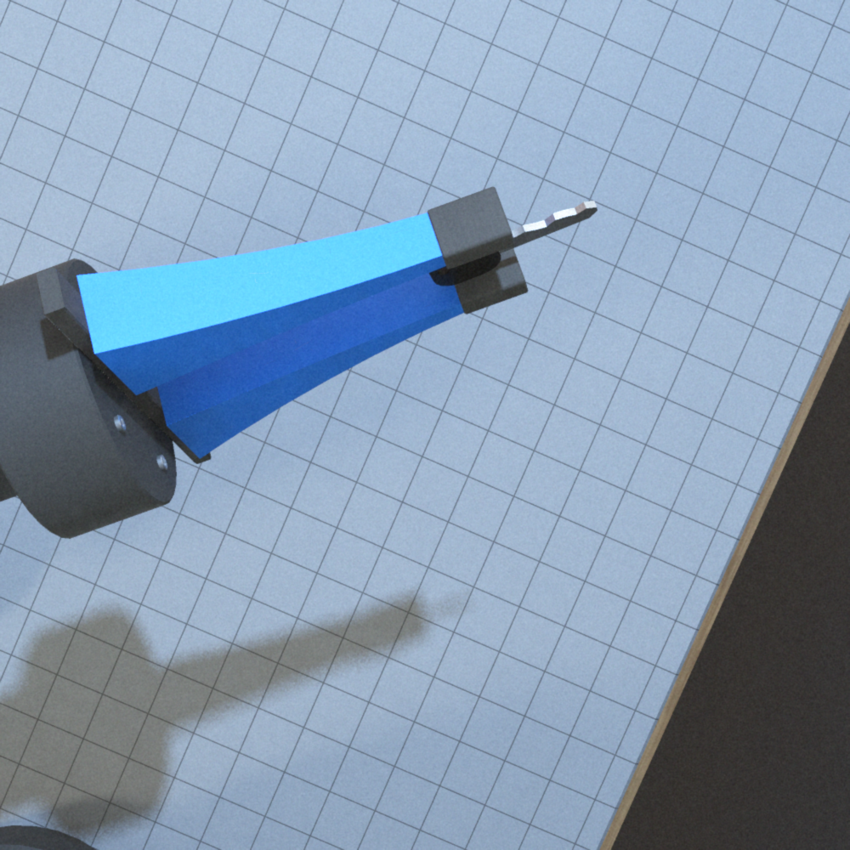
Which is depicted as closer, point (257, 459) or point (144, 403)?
point (144, 403)

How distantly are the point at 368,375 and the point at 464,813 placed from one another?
0.735 feet

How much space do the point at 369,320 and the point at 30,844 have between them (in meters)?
0.387

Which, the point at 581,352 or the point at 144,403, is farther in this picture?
the point at 581,352

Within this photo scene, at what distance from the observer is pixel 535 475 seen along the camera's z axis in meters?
0.717

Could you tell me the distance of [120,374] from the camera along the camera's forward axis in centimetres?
40.9

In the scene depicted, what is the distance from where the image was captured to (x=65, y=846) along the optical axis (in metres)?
0.711

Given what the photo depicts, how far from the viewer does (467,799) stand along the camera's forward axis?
28.62 inches

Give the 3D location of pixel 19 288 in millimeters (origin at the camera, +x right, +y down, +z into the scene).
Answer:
(-117, -39, 420)

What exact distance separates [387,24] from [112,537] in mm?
285

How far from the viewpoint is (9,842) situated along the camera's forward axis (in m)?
0.700

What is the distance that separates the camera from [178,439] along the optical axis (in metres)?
0.471

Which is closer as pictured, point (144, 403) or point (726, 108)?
point (144, 403)

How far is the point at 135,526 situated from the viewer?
28.31 inches

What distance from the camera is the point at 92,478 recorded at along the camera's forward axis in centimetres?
41.1

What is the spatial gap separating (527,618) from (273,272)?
13.86 inches

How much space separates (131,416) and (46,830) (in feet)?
1.205

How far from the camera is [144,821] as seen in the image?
0.728 meters

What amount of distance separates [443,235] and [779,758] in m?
0.863

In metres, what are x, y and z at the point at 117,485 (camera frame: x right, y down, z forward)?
(-0.088, 0.017, 0.414)

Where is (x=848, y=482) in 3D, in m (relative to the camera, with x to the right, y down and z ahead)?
(0.376, 0.051, 1.289)
